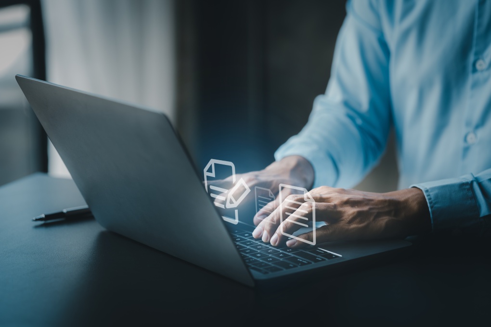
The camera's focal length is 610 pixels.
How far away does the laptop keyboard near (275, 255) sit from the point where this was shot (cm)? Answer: 73.5
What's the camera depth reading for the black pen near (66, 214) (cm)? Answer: 96.6
